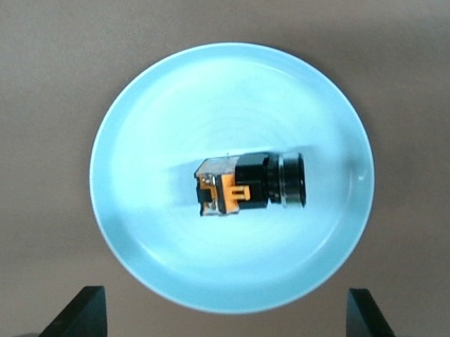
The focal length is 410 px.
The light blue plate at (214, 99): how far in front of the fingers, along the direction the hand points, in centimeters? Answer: 11.2 centimeters
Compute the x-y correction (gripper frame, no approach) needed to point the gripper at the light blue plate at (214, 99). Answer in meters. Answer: left by 0.014 meters; up by 0.090 meters
